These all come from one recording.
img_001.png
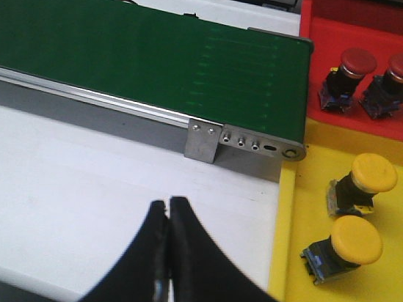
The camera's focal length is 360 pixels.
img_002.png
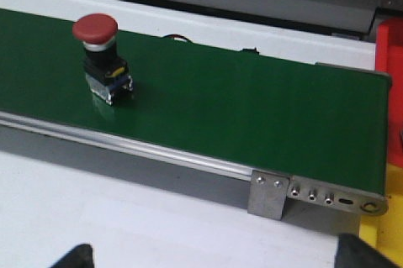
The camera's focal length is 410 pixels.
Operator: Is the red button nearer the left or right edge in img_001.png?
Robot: right
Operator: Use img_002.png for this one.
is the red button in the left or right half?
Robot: left
